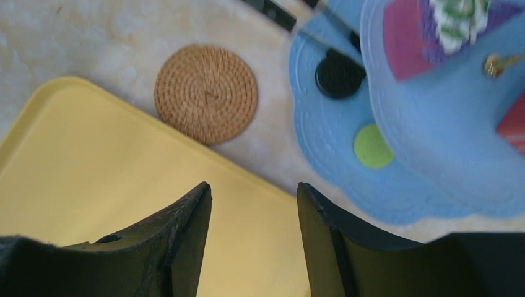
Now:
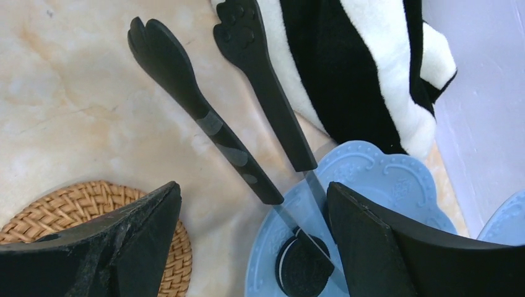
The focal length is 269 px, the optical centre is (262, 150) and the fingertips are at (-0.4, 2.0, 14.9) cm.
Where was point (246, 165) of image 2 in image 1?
[264, 4]
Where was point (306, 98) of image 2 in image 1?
out of view
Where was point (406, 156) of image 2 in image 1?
out of view
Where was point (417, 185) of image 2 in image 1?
out of view
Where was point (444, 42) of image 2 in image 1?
out of view
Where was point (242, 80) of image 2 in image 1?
out of view
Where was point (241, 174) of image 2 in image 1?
[266, 14]
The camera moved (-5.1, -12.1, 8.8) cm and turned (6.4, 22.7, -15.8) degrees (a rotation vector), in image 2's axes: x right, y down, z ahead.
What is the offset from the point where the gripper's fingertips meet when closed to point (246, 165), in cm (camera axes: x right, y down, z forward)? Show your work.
In image 1: (264, 4)
Lens distortion: small
Corrected for the turn = (264, 4) rotated by (-6.4, -22.7, 15.8) degrees = (193, 26)
Parallax in y = 26 - 165 = -139 px
Pixels from centre = 26 - 150 = -124 px
Depth = (focal length * move down - pixels from centre * move ahead) / parallax = (269 * (-12.1) - (-124) * 8.8) / (-139) = (-3254.9 - (-1091.2)) / (-139) = -2163.7 / (-139) = 15.6 cm
Right of the camera = (x - centre x) * depth / focal length = (246 - 262) * 15.6 / 269 = -0.9 cm
Down from the camera = (y - centre y) * depth / focal length = (165 - 150) * 15.6 / 269 = 0.9 cm
Offset = (right, down, depth) - fingertips = (-0.9, 0.9, 15.6) - (-0.4, 2.0, 14.9) = (-0.5, -1.1, 0.7) cm
Between the fingers? maybe
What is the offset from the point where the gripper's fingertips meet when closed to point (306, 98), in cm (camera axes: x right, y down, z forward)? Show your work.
In image 1: out of view, so can't triangulate
Estimated depth ~ 19.8 cm
Right of the camera = (x - centre x) * depth / focal length = (306 - 262) * 19.8 / 269 = 3.2 cm
Down from the camera = (y - centre y) * depth / focal length = (98 - 150) * 19.8 / 269 = -3.8 cm
Offset = (right, down, depth) - fingertips = (3.2, -3.8, 19.8) - (-0.4, 2.0, 14.9) = (3.6, -5.8, 4.9) cm
Between the fingers? no
